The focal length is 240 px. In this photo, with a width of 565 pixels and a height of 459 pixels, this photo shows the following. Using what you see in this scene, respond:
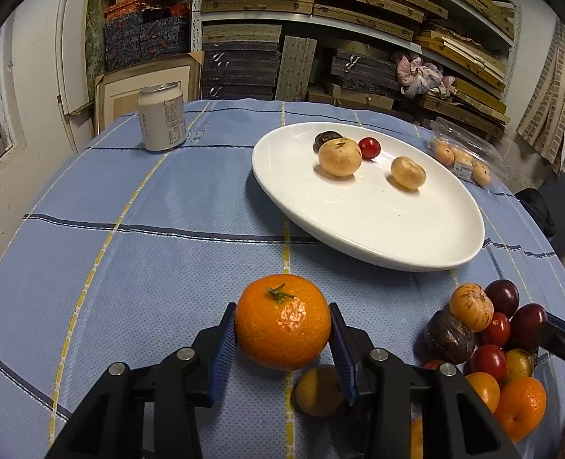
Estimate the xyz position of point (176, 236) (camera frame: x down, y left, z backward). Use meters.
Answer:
(0.005, 0.087, -0.184)

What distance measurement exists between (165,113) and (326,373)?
320 millimetres

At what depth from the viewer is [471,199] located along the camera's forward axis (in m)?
0.218

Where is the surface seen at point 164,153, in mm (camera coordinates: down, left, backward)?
(-106, 161, -288)

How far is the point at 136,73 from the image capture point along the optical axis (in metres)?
0.881

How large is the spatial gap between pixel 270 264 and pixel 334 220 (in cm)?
7.1

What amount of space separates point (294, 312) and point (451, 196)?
0.268m

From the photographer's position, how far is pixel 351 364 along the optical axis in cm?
7.1

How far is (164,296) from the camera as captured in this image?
0.478 feet

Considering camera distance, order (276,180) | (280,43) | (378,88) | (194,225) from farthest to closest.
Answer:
(378,88)
(280,43)
(276,180)
(194,225)

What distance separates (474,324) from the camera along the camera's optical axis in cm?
12.3

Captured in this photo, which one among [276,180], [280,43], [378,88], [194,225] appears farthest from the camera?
[378,88]

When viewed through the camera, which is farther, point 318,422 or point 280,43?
point 280,43

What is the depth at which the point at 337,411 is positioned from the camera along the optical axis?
0.338 feet

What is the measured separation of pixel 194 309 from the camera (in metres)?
0.142

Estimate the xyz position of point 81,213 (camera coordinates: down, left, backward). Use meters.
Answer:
(-0.022, 0.213, -0.189)

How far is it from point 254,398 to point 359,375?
73mm

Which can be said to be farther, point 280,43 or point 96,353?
point 280,43

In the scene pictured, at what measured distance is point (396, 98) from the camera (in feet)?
3.556

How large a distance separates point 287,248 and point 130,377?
0.470 ft

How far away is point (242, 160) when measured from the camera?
0.920ft

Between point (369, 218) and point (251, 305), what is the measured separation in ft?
0.514

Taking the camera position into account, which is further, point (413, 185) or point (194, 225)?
point (413, 185)
